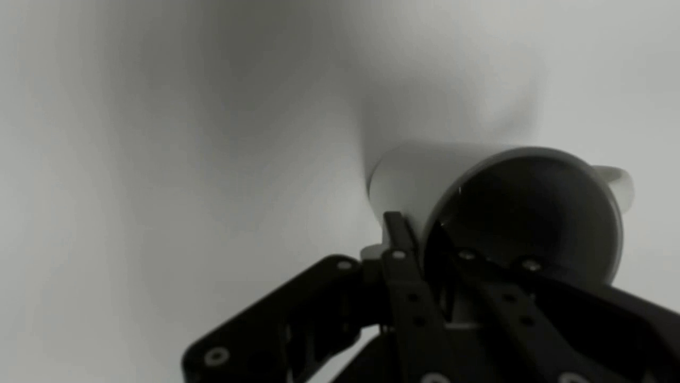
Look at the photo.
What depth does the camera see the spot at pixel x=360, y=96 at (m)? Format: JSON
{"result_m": 0.265}
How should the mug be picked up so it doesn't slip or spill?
Grip it firmly and keep it level.
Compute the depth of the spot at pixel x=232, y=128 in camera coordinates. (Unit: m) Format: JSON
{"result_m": 0.270}
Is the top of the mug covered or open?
It is open, with no lid on it.
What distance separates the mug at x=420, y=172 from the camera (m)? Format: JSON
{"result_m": 0.184}
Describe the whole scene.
A pale mug with a dark-looking inside sits against a plain, light surface with soft shadows. A black mechanical gripper reaches in from the bottom of the picture, with its fingers at the near side of the mug's rim.
